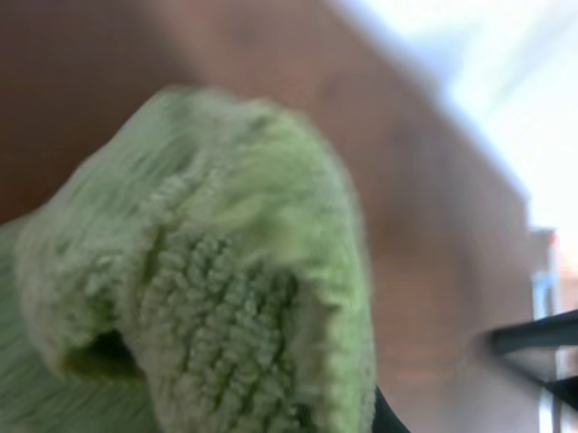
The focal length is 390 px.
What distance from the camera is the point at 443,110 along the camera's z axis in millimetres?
540

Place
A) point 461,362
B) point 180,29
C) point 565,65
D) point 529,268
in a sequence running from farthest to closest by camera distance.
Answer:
1. point 529,268
2. point 461,362
3. point 565,65
4. point 180,29

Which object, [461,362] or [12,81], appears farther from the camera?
[461,362]

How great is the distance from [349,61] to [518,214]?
678mm

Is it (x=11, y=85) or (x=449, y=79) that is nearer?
(x=11, y=85)

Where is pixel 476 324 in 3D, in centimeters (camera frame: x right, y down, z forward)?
(27.9, 16.0, 56.4)

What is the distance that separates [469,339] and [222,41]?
501mm

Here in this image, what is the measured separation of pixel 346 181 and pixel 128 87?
0.628 feet

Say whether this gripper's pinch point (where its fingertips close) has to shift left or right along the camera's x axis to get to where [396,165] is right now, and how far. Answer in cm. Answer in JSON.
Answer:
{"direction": "right", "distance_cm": 11.1}

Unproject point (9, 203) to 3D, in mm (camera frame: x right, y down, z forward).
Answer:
(-108, -5, 157)

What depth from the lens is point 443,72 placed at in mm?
469

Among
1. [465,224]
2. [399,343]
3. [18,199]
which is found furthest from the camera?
[465,224]

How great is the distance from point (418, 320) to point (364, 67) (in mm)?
271

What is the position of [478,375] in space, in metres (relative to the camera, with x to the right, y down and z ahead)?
(0.278, 0.234, 0.553)

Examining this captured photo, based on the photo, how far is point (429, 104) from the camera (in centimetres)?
49.8

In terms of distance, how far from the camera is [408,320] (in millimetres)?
401

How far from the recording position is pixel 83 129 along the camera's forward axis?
7.08 inches

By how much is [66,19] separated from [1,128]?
58mm

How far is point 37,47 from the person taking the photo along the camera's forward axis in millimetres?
169

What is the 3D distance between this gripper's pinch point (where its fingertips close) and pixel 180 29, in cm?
20.0

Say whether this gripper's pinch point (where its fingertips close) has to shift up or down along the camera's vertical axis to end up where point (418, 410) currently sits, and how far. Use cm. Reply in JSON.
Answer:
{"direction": "down", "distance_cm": 17.1}

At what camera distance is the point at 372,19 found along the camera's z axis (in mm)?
389

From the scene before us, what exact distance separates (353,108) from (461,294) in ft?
1.06

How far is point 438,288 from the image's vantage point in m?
0.47

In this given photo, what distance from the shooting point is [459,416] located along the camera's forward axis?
483mm

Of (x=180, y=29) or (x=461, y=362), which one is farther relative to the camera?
(x=461, y=362)

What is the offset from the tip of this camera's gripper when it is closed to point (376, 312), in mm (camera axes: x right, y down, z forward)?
(75, 54, 259)
